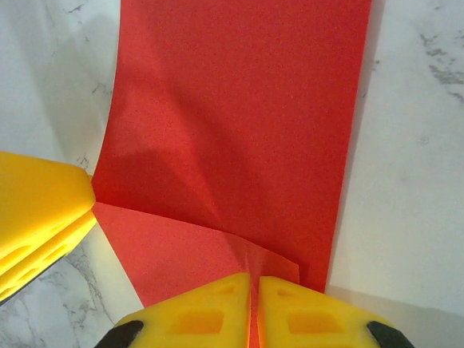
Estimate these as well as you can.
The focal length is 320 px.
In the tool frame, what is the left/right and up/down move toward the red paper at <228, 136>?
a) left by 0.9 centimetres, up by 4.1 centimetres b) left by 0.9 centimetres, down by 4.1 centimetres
a)

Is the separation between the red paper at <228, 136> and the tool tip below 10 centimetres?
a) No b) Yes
b)

